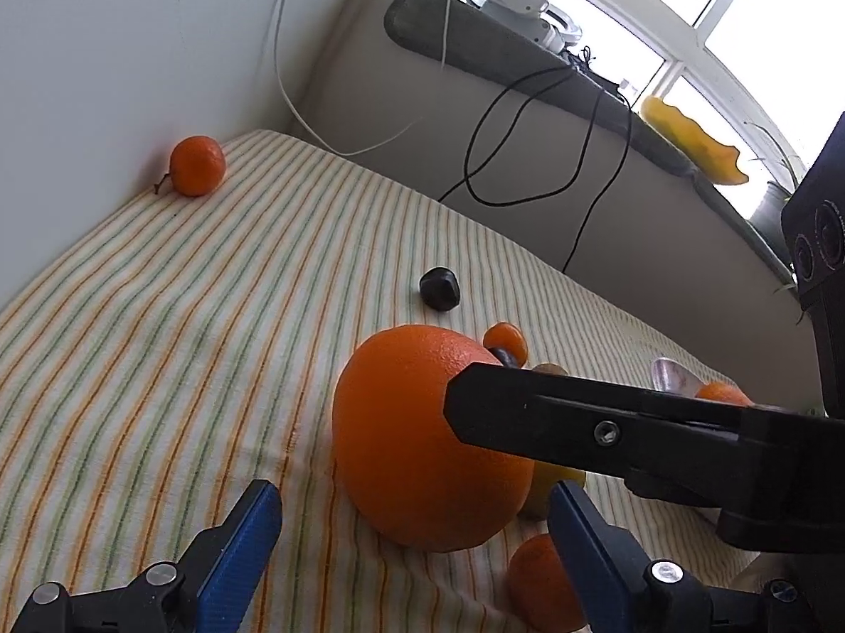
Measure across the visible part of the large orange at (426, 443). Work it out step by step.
True span ≈ 7.1 cm
Endpoints: (387, 330), (462, 548)
Span in the image = √((462 − 387)² + (548 − 330)²) = 231 px
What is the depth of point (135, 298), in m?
0.156
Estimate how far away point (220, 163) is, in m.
0.220
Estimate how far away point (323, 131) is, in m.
0.459
